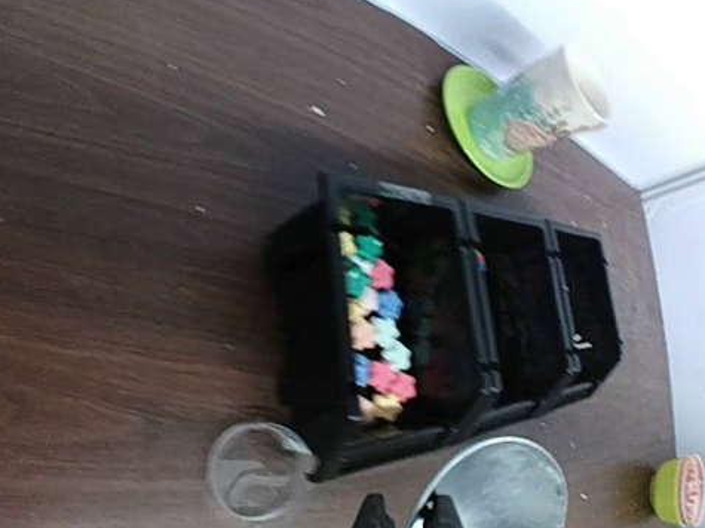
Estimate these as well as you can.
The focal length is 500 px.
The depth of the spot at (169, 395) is 10.8 in.
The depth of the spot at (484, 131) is 20.1 in.
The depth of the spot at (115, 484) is 9.4 in.
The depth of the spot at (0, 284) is 9.0 in.
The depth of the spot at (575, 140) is 29.4 in.
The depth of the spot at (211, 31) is 14.0 in.
